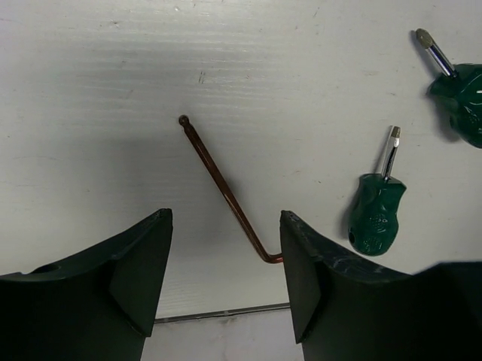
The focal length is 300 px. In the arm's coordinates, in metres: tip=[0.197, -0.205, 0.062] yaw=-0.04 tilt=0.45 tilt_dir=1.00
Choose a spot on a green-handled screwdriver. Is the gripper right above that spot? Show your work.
Green-handled screwdriver: at (372, 222)
Going straight down, the gripper lands at: (209, 174)
Offset right in the picture ≈ 0.112 m
Offset up in the picture ≈ -0.039 m
Picture right, in the arm's axes = (cos(yaw), sin(yaw)) = (cos(-0.04), sin(-0.04)) = (0.999, -0.040)
Picture up, in the arm's axes = (-sin(yaw), cos(yaw)) = (0.040, 0.999)
Move = offset right * picture right + offset up * picture up = 0.112 * (0.999, -0.040) + (-0.039) * (0.040, 0.999) = (0.110, -0.043) m
New position = tip + move = (0.197, -0.205) + (0.110, -0.043) = (0.307, -0.248) m
Length of the move = sqrt(0.110^2 + (-0.043)^2) = 0.118 m
Lined up (within 0.02 m)? 0.118 >= 0.02, so no
